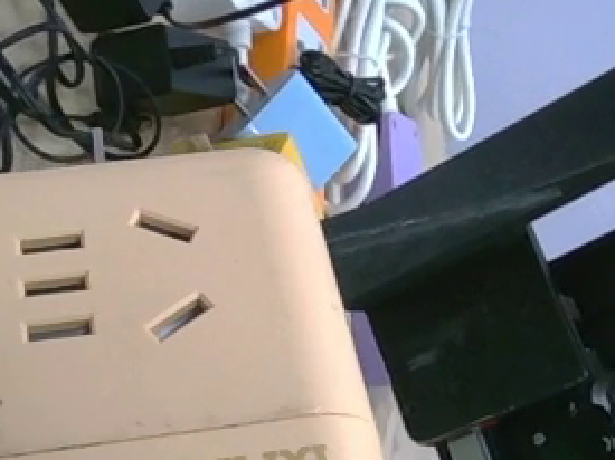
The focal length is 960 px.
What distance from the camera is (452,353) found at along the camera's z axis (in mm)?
245

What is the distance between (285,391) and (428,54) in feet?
1.788

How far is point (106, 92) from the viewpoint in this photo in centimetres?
36.1

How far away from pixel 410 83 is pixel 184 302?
1.842 ft

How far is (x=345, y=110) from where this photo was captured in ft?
1.562

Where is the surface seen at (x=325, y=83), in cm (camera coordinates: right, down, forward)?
(0.7, -6.6, 45.2)

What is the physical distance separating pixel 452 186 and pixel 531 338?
47 millimetres

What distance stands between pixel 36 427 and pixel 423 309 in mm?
159

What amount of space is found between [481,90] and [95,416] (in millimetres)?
726

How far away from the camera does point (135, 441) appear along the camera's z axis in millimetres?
103

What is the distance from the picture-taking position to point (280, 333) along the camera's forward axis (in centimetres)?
11.4

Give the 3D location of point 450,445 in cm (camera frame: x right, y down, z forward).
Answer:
(3.7, 5.6, 24.8)

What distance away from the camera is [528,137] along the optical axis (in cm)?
22.1

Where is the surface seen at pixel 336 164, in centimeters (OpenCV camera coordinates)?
(1.1, -2.7, 41.3)

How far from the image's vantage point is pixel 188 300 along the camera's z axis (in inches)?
4.52

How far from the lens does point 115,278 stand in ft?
0.377

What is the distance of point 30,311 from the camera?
0.111 m
